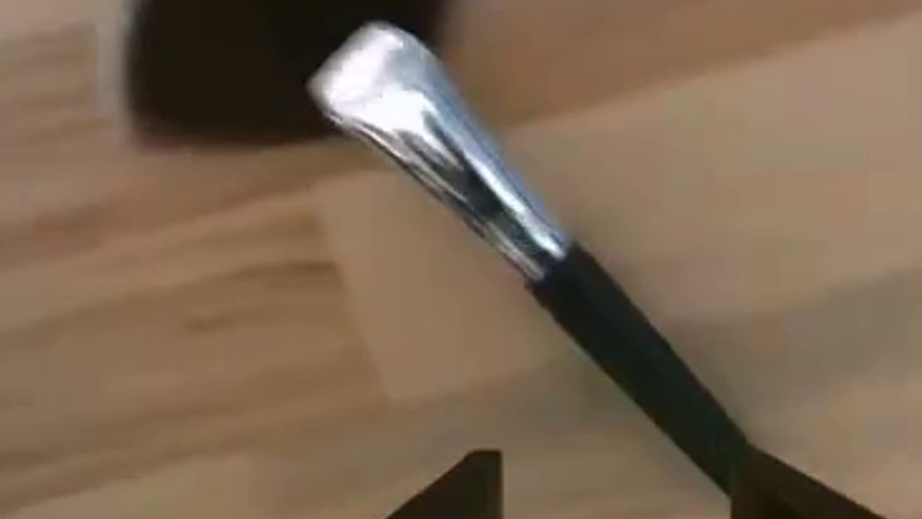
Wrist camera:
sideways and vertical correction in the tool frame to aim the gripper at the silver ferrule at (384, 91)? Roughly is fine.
Left: 4 centimetres, up: 5 centimetres
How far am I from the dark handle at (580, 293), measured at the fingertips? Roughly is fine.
5 centimetres
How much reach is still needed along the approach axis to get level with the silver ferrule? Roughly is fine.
4 centimetres
